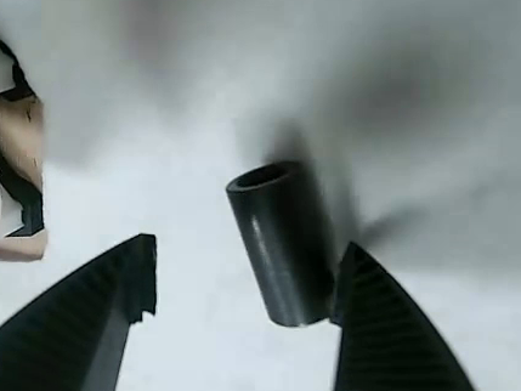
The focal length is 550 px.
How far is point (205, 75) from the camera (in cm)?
13.3
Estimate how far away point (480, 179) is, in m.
0.10
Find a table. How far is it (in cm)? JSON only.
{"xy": [202, 370], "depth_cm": 17.7}
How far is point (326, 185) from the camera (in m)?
0.13
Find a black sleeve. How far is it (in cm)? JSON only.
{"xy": [281, 243], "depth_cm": 12.8}
